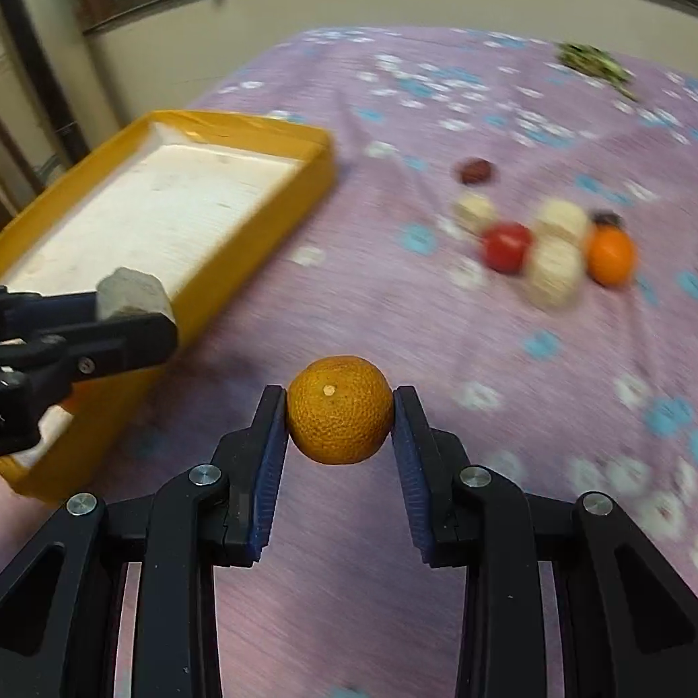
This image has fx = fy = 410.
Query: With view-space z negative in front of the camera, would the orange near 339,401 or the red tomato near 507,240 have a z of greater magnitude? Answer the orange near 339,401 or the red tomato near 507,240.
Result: the red tomato
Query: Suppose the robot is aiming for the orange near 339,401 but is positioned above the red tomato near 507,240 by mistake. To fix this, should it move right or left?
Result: left
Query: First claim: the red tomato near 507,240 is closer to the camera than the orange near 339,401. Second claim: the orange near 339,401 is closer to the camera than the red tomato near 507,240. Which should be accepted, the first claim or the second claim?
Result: the second claim
